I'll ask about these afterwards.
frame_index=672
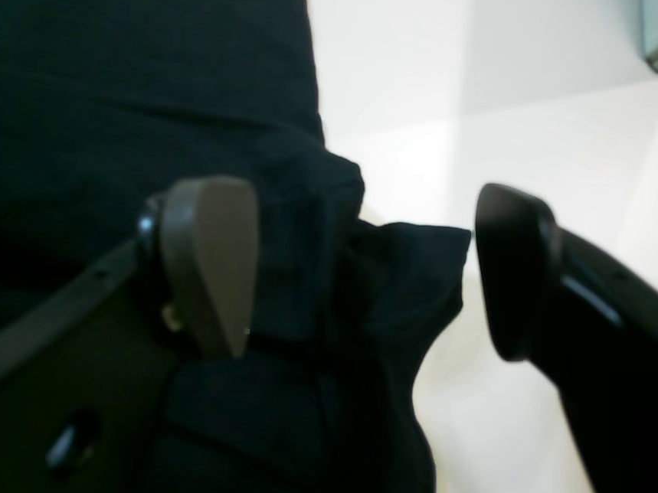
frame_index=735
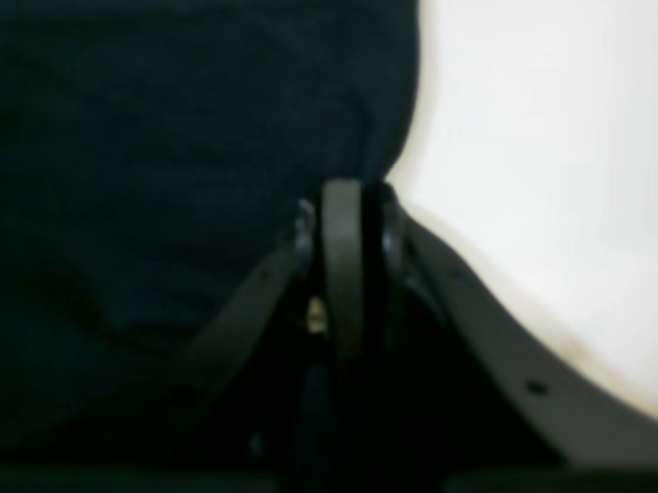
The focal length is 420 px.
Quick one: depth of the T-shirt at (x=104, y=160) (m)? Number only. 0.113
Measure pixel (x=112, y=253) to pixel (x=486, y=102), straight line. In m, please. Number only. 0.105
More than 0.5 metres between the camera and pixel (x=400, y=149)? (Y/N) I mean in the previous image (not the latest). N
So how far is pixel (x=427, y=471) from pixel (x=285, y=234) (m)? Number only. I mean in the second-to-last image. 0.117
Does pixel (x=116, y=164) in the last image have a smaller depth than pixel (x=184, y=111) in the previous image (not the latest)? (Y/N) Y
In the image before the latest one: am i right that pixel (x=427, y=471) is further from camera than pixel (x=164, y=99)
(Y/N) N
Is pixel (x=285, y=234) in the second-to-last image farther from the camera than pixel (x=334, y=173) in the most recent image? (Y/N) Y
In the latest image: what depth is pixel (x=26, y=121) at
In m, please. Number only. 0.114
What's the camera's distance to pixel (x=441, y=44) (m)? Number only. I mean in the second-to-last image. 0.239
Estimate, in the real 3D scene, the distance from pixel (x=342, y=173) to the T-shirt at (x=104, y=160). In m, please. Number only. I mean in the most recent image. 0.061
